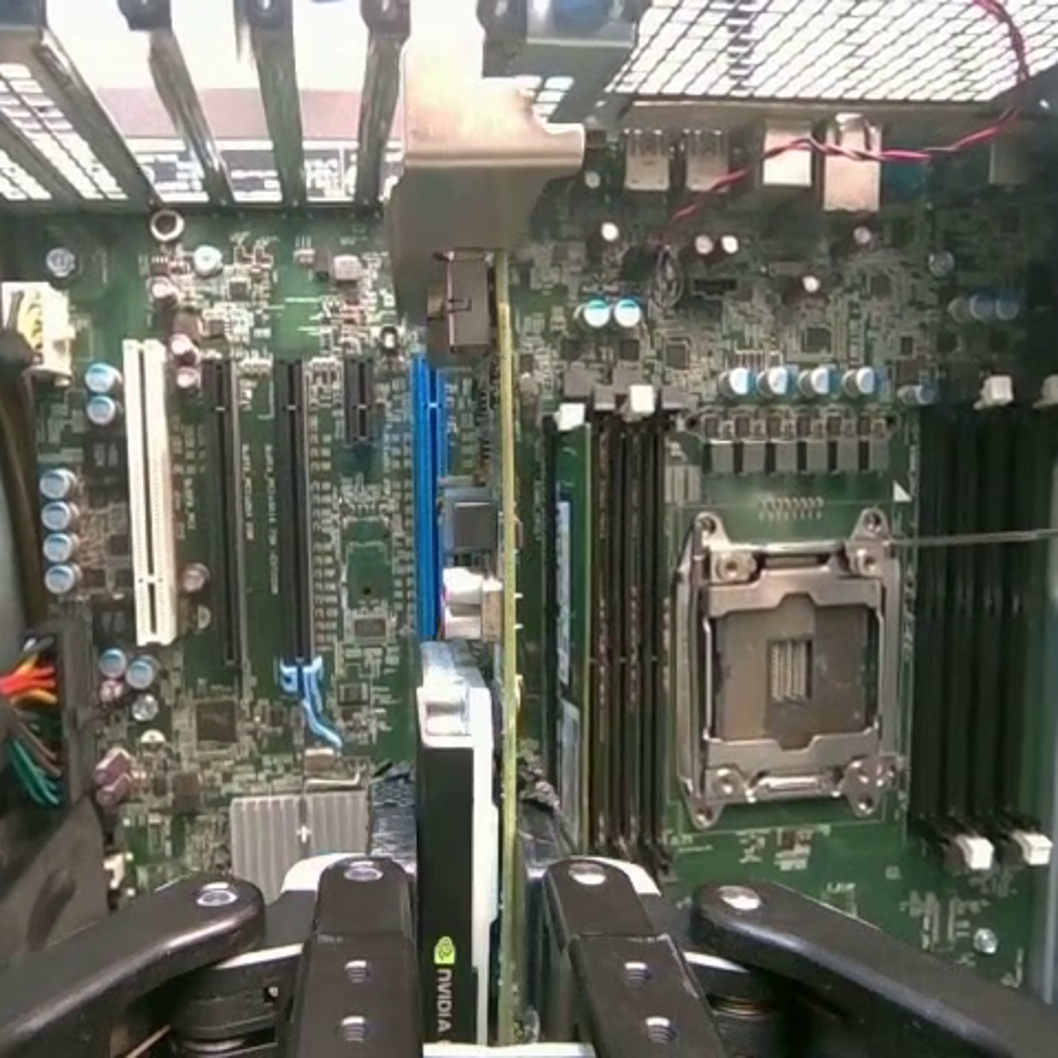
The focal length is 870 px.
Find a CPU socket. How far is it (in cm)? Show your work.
Pixel: (783, 627)
Endpoints: (785, 543), (792, 798)
Apparent size = √((792 − 785)² + (798 − 543)²) = 255 px
Physical size ≈ 8.3 cm
Depth = focal length × physical size ÷ apparent size = 870 × 8.3 ÷ 255 = 28.3 cm
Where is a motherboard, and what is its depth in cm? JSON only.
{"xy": [768, 397], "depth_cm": 27.2}
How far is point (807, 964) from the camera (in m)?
0.089
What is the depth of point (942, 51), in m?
0.201
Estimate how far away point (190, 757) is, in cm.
26.5
